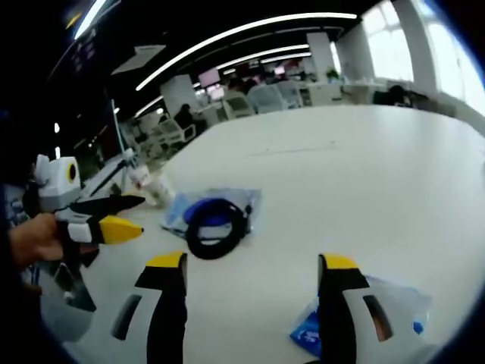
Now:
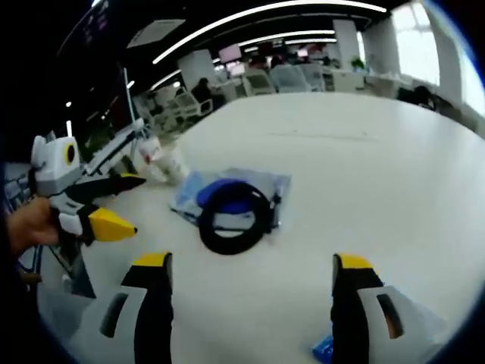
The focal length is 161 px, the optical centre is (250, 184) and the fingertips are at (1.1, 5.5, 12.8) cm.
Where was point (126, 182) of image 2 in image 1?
[125, 201]
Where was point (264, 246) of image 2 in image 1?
[241, 249]
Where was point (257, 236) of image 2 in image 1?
[234, 242]
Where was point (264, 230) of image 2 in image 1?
[240, 236]
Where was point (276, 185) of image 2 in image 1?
[248, 198]
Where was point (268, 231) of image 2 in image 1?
[242, 236]
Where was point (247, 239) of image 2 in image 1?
[226, 244]
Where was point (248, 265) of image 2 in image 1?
[228, 268]
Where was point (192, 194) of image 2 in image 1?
[180, 213]
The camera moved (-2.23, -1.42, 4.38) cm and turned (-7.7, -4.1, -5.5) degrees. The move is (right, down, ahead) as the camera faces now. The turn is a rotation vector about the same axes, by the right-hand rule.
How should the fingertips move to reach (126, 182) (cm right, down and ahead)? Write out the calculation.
In image 1: (125, 201)
Lens distortion: too large to triangulate
Depth by eye ≈ 20.1 cm
Right of the camera ≈ -19.8 cm
Down from the camera ≈ -0.4 cm
From the fingertips = (right, down, depth) - fingertips = (-19.8, -0.4, 20.1) - (1.1, 5.5, 12.8) = (-20.9, -5.9, 7.3) cm
Between the fingers? no
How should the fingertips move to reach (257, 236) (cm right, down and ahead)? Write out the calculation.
In image 1: (234, 242)
Lens distortion: small
Corrected for the turn = (234, 242) rotated by (7.7, 4.1, 5.5) degrees = (242, 217)
Disparity in y = 217 - 236 = -19 px
Pixels from centre = 217 - 184 = 33 px
Depth = (focal length * move down - pixels from centre * move ahead) / disparity = (161 * (-1.42) - 33 * 4.38) / (-19) = (-228.62 - 144.54) / (-19) = -373.16 / (-19) = 19.6 cm
Right of the camera ≈ 0.9 cm
Down from the camera ≈ 6.6 cm
From the fingertips = (right, down, depth) - fingertips = (0.9, 6.6, 19.6) - (1.1, 5.5, 12.8) = (-0.2, 1.1, 6.8) cm
Between the fingers? no
